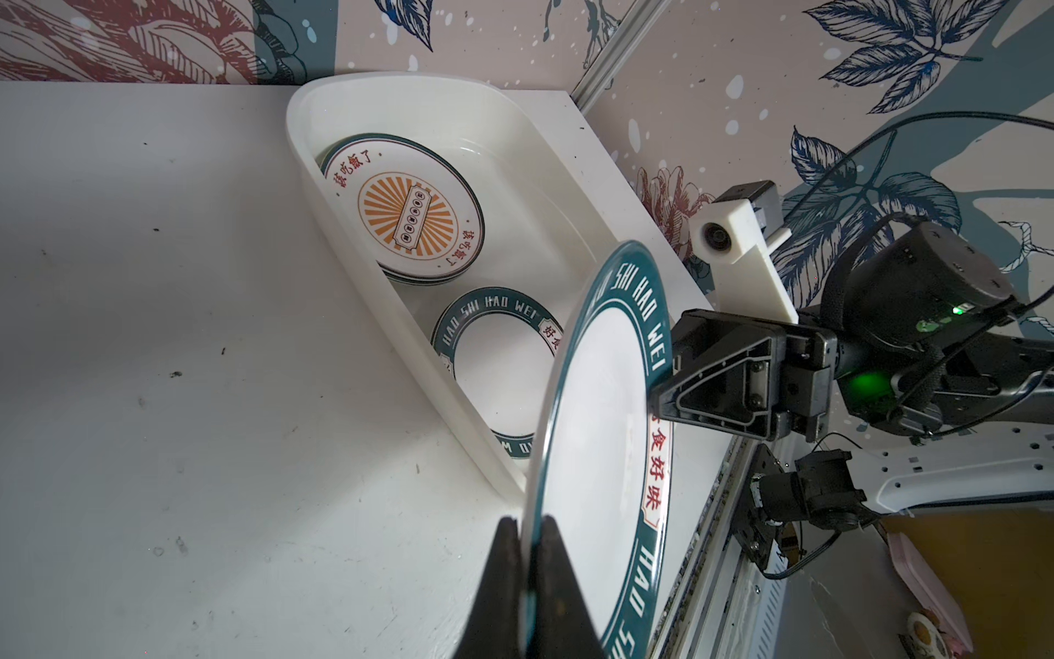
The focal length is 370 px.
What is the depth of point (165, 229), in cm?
30.2
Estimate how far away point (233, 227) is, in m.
0.330
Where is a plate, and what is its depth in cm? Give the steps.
Position in the image: (401, 188)
Opposite edges: (365, 133), (456, 275)
Size in the image = sqrt((456 - 365)^2 + (275 - 133)^2) = 169 px
Physical size: about 18.2 cm
Depth = focal length * physical size / size in the image = 370 * 18.2 / 169 = 39.8 cm
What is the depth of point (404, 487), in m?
0.321
